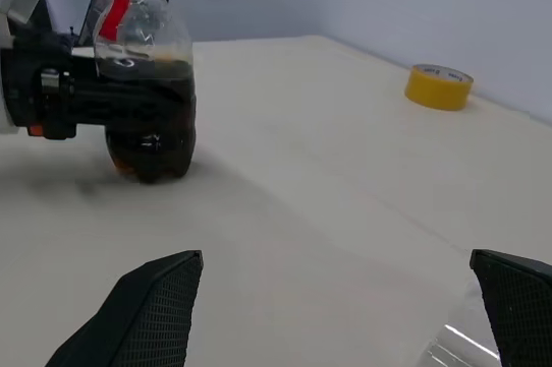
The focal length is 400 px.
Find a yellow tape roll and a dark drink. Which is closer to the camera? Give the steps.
Yellow tape roll: at (439, 85), depth ≈ 53.1 cm
Dark drink: at (169, 151), depth ≈ 29.6 cm
Compare the depths: 29.6 < 53.1
Closer to the camera: dark drink
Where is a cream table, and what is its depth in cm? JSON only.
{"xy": [312, 184], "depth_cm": 34.3}
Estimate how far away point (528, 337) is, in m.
0.08
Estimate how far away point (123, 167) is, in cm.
30.5
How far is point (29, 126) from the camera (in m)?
0.25
